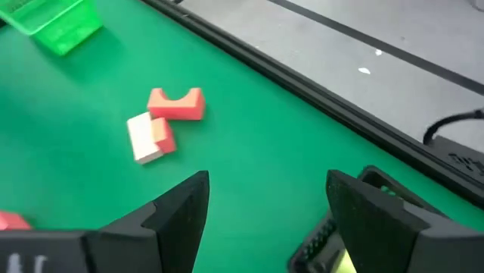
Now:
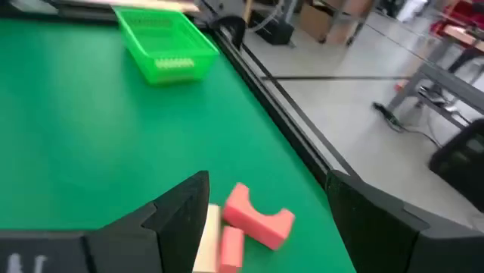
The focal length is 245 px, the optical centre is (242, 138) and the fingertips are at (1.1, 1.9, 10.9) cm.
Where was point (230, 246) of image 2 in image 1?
[158, 129]
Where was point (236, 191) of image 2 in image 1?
[153, 95]
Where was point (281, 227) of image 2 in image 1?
[191, 101]
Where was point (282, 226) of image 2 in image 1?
[192, 100]
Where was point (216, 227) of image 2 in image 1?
[150, 125]
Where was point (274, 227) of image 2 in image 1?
[187, 104]
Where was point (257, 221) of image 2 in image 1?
[172, 106]
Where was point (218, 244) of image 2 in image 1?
[152, 133]
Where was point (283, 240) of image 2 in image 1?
[201, 109]
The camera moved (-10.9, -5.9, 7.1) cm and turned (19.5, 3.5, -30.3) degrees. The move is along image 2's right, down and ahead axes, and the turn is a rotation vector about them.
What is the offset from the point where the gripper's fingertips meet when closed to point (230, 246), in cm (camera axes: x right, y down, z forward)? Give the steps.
Match in image 1: (158, 129)
Lens distortion: small
Corrected for the turn = (158, 129) rotated by (-19.5, -3.5, 30.3) degrees = (135, 163)
Parallax in x = 135 − 230 = -95 px
Pixels from centre = 135 − 242 = -107 px
Depth = (focal length × move right − pixels from centre × move ahead) ÷ parallax = (245 × (-10.9) − (-107) × 7.1) ÷ (-95) = (-2670.5 − (-759.7)) ÷ (-95) = -1910.8 ÷ (-95) = 20.1 cm
Right of the camera = (x − centre x) × depth ÷ focal length = (230 − 242) × 20.1 ÷ 245 = -1.0 cm
Down from the camera = (y − centre y) × depth ÷ focal length = (246 − 138) × 20.1 ÷ 245 = 8.9 cm
Offset = (right, down, depth) − fingertips = (-1.0, 8.9, 20.1) − (1.1, 1.9, 10.9) = (-2.1, 7.0, 9.2) cm
Would closing now pinch that exact spot? no
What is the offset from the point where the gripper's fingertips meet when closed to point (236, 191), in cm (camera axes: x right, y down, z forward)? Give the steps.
Match in image 1: (153, 95)
Lens distortion: small
Corrected for the turn = (153, 95) rotated by (-19.5, -3.5, 30.3) degrees = (152, 133)
Parallax in x = 152 − 236 = -84 px
Pixels from centre = 152 − 242 = -90 px
Depth = (focal length × move right − pixels from centre × move ahead) ÷ parallax = (245 × (-10.9) − (-90) × 7.1) ÷ (-84) = (-2670.5 − (-639)) ÷ (-84) = -2031.5 ÷ (-84) = 24.2 cm
Right of the camera = (x − centre x) × depth ÷ focal length = (236 − 242) × 24.2 ÷ 245 = -0.6 cm
Down from the camera = (y − centre y) × depth ÷ focal length = (191 − 138) × 24.2 ÷ 245 = 5.2 cm
Offset = (right, down, depth) − fingertips = (-0.6, 5.2, 24.2) − (1.1, 1.9, 10.9) = (-1.7, 3.3, 13.3) cm
Would closing now pinch that exact spot? no
